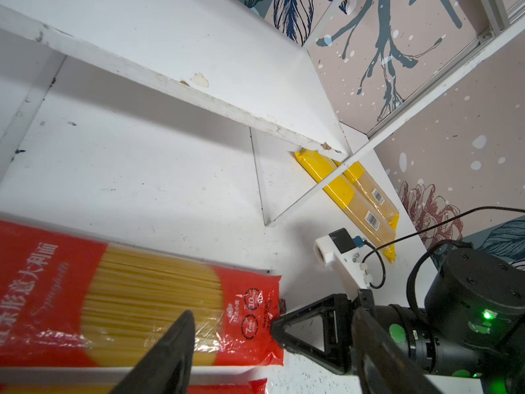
Does the end effector have to travel left to line up with the red-ended spaghetti packet at 69,301? (yes/no)

Yes.

Question for the scene: gripper goes 2.1 centimetres ahead in its facing direction — is the red-ended spaghetti packet at 69,301 still beyond it? (yes/no)

Yes.

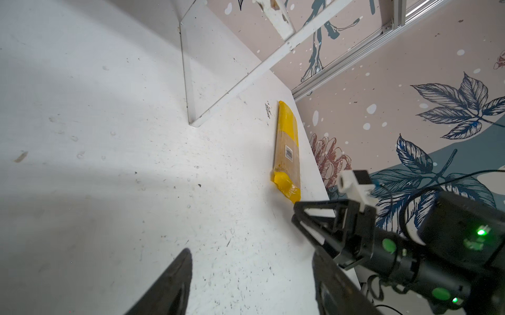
Does the end effector have to travel left to line up with the yellow packet? (yes/no)

No.

Question for the scene: gripper goes 36 centimetres ahead in its facing direction — is the yellow packet still beyond it? (yes/no)

No.

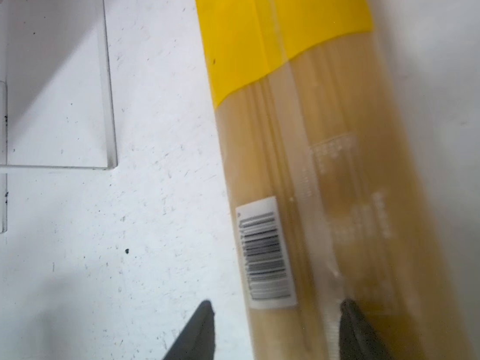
Question for the scene: gripper goes 3 centimetres ahead in its facing direction — is the barcode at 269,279 still beyond it? (yes/no)

No.

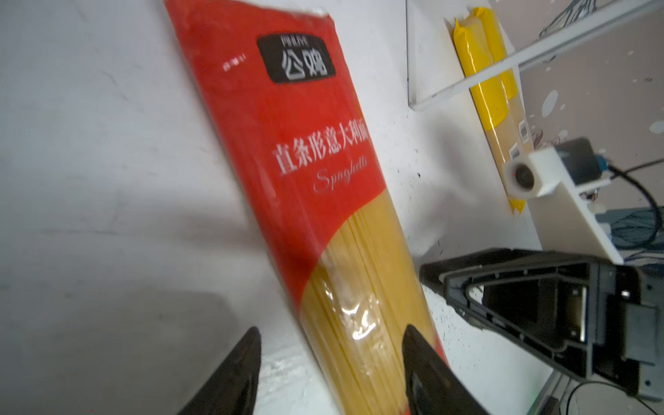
Question for the scene: gripper goes 8 centimetres ahead in its facing direction — is the red-ended spaghetti packet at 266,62 still beyond it? (yes/no)

No.

